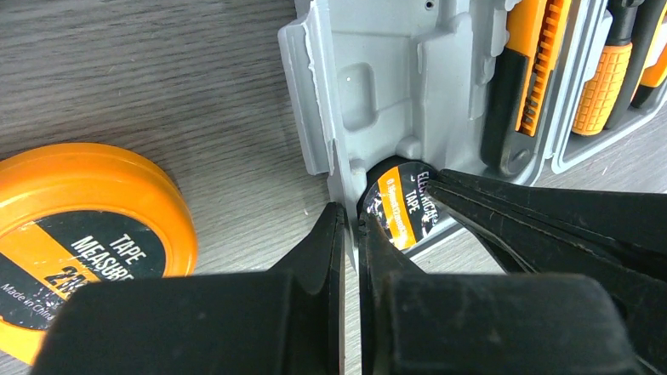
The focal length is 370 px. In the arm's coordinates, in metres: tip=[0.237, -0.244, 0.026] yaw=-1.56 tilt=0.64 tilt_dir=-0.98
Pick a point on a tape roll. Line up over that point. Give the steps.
Tape roll: pixel (398, 207)
Spot straight below the gripper: (332, 196)
Gap right in the picture: about 0.020 m
Gap up in the picture: about -0.001 m
Picture right, in the arm's axes = (cos(yaw), sin(yaw)) = (cos(-1.56), sin(-1.56)) = (0.011, -1.000)
Picture up, in the arm's axes = (-sin(yaw), cos(yaw)) = (1.000, 0.011)
Move = gap right * picture right + gap up * picture up = 0.020 * (0.011, -1.000) + (-0.001) * (1.000, 0.011) = (-0.001, -0.020) m
Target = tip + move = (0.237, -0.244) + (-0.001, -0.020) = (0.236, -0.264) m
Distance to move = sqrt((-0.001)^2 + (-0.020)^2) = 0.02002 m
Lined up before the move (within 0.02 m)? 0.02002 >= 0.02, so no
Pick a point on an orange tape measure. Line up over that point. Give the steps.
Orange tape measure: pixel (82, 222)
Spot straight below the gripper: (332, 196)
Gap right in the picture: about -0.082 m
Gap up in the picture: about 0.033 m, ignoring height (the point only appears below the landing spot because of the viewpoint)
Picture right, in the arm's axes = (cos(yaw), sin(yaw)) = (cos(-1.56), sin(-1.56)) = (0.011, -1.000)
Picture up, in the arm's axes = (-sin(yaw), cos(yaw)) = (1.000, 0.011)
Move = gap right * picture right + gap up * picture up = -0.082 * (0.011, -1.000) + 0.033 * (1.000, 0.011) = (0.032, 0.082) m
Target = tip + move = (0.237, -0.244) + (0.032, 0.082) = (0.269, -0.162) m
Distance to move = sqrt(0.032^2 + 0.082^2) = 0.088 m
Lined up before the move (within 0.02 m)? 0.088 >= 0.02, so no
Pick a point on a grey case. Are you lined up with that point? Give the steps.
Grey case: pixel (400, 59)
Spot straight below the gripper: (332, 196)
Gap right in the picture: about 0.024 m
Gap up in the picture: about 0.059 m
Picture right, in the arm's axes = (cos(yaw), sin(yaw)) = (cos(-1.56), sin(-1.56)) = (0.011, -1.000)
Picture up, in the arm's axes = (-sin(yaw), cos(yaw)) = (1.000, 0.011)
Move = gap right * picture right + gap up * picture up = 0.024 * (0.011, -1.000) + 0.059 * (1.000, 0.011) = (0.059, -0.023) m
Target = tip + move = (0.237, -0.244) + (0.059, -0.023) = (0.296, -0.267) m
Distance to move = sqrt(0.059^2 + (-0.023)^2) = 0.063 m
Lined up (within 0.02 m)? 0.063 >= 0.02, so no
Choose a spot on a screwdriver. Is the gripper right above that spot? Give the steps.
Screwdriver: pixel (606, 82)
Spot straight below the gripper: (332, 196)
Gap right in the picture: about 0.155 m
Gap up in the picture: about 0.033 m
Picture right, in the arm's axes = (cos(yaw), sin(yaw)) = (cos(-1.56), sin(-1.56)) = (0.011, -1.000)
Picture up, in the arm's axes = (-sin(yaw), cos(yaw)) = (1.000, 0.011)
Move = gap right * picture right + gap up * picture up = 0.155 * (0.011, -1.000) + 0.033 * (1.000, 0.011) = (0.035, -0.155) m
Target = tip + move = (0.237, -0.244) + (0.035, -0.155) = (0.272, -0.399) m
Distance to move = sqrt(0.035^2 + (-0.155)^2) = 0.159 m
Lined up (within 0.02 m)? 0.159 >= 0.02, so no
